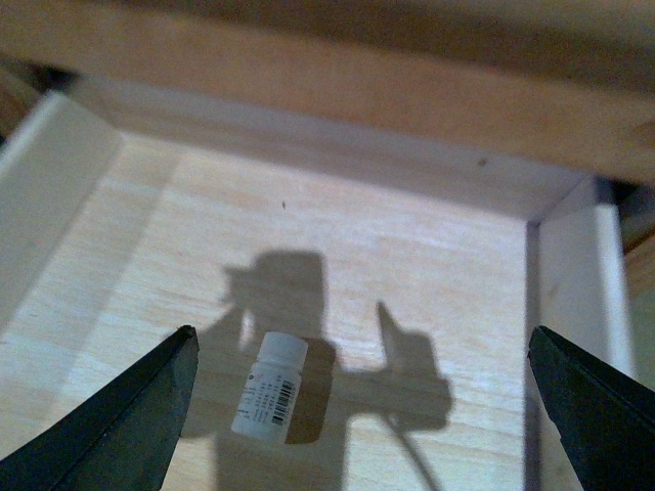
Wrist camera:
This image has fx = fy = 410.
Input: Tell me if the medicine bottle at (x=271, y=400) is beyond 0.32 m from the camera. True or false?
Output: False
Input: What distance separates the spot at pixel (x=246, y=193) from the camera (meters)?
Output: 0.317 m
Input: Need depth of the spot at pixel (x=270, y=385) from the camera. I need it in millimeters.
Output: 214 mm
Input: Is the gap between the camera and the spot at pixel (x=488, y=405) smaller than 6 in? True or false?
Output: False
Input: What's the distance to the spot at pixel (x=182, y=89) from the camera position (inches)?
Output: 8.0 in
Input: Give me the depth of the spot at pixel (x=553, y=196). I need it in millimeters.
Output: 275 mm
